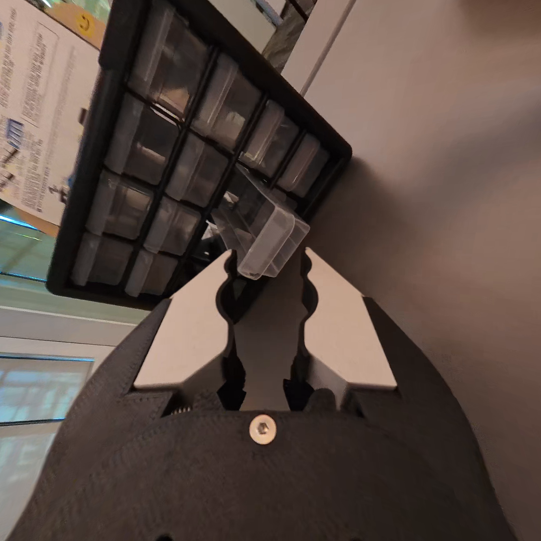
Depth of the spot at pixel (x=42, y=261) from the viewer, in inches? 148.2
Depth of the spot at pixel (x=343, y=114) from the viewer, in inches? 11.1
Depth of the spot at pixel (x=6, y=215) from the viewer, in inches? 161.8
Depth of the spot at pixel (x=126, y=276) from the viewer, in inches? 9.5
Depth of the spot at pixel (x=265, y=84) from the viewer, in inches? 7.1
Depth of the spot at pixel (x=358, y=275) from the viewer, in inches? 7.9
